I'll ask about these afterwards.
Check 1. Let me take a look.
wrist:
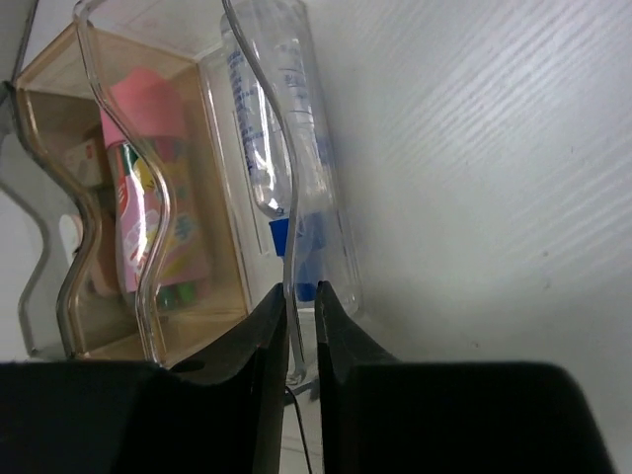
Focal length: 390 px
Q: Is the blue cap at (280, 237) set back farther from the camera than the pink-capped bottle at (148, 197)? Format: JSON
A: {"result": false}
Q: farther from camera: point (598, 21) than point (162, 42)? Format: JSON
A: {"result": false}
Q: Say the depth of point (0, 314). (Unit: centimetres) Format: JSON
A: {"result_cm": 50}
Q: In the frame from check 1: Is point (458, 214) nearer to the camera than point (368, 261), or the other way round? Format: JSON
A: {"result": "point (458, 214)"}
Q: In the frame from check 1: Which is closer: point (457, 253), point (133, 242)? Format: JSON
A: {"result": "point (457, 253)"}
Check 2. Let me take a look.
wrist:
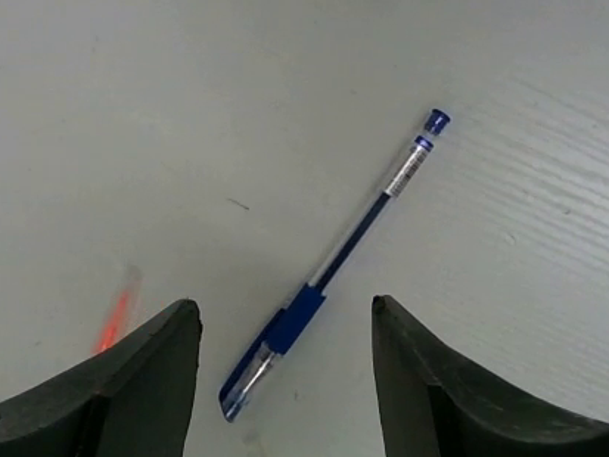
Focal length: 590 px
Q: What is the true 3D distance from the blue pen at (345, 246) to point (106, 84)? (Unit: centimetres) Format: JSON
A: {"result_cm": 13}
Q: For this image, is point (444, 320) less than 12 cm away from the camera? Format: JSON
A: {"result": false}
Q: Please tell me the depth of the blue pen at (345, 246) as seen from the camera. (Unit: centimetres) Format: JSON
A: {"result_cm": 23}
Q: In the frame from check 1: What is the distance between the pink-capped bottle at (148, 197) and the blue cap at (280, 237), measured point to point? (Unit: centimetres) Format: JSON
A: {"result_cm": 7}
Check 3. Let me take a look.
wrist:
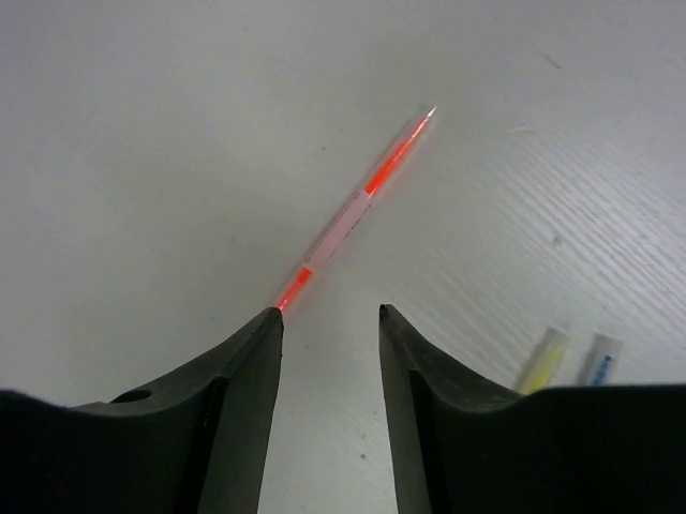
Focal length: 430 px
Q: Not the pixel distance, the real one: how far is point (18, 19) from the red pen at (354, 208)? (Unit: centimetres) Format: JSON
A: {"result_cm": 23}
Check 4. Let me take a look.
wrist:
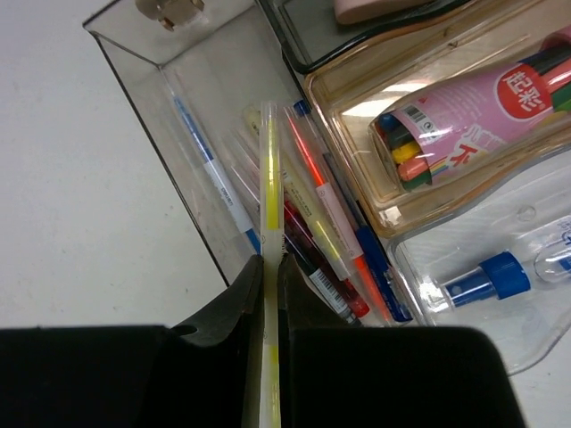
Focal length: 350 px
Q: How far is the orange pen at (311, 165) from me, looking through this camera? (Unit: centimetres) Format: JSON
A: {"result_cm": 21}
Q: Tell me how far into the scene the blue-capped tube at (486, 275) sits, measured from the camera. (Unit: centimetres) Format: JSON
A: {"result_cm": 18}
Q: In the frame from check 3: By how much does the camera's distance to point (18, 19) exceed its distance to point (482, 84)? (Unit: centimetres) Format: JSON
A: {"result_cm": 5}
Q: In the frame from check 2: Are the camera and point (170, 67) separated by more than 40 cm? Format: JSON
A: {"result": false}
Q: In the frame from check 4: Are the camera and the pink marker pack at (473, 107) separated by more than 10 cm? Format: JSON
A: {"result": true}
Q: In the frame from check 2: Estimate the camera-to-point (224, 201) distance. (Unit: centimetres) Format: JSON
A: {"result_cm": 25}
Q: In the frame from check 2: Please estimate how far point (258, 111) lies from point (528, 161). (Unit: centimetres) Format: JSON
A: {"result_cm": 11}
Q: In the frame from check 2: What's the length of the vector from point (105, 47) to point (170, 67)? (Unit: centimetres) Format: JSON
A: {"result_cm": 3}
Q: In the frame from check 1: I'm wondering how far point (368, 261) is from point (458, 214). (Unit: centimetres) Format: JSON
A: {"result_cm": 5}
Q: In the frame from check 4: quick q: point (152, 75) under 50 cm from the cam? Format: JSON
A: {"result": true}
